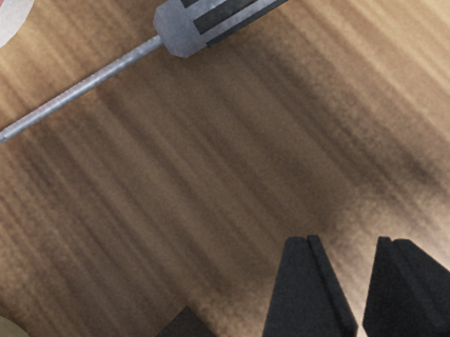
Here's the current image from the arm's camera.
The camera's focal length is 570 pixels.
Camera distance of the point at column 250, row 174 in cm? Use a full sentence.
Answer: The distance from the camera to the point at column 250, row 174 is 16.3 cm.
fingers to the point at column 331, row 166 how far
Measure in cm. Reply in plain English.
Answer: Straight-line range from the fingertips to the point at column 331, row 166: 7.9 cm.
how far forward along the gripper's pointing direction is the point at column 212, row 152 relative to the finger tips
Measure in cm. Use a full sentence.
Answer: In the gripper's forward direction, the gap from the tips to the point at column 212, row 152 measures 8.3 cm.
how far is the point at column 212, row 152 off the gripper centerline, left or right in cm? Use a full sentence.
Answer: In the left-right direction, the point at column 212, row 152 is displaced from the claw by 1.2 cm left.
